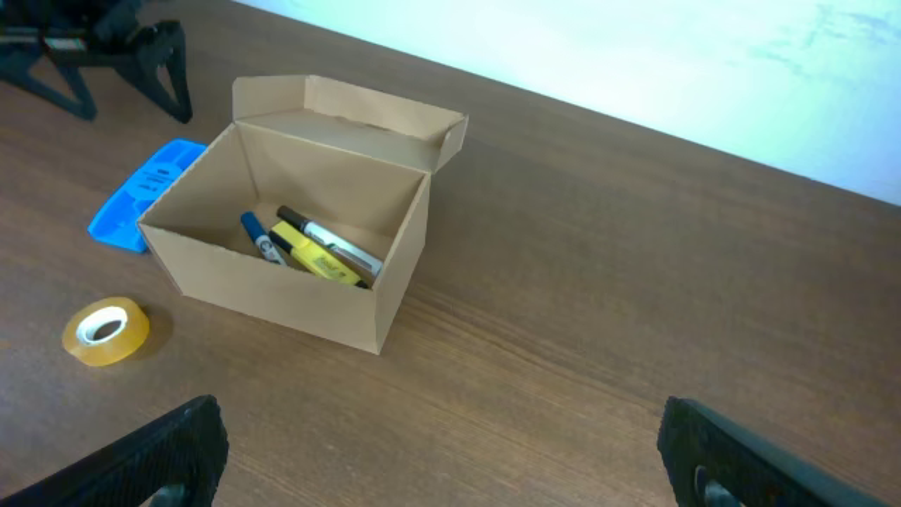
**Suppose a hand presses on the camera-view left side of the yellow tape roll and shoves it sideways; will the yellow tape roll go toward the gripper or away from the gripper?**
toward the gripper

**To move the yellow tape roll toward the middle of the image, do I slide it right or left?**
right

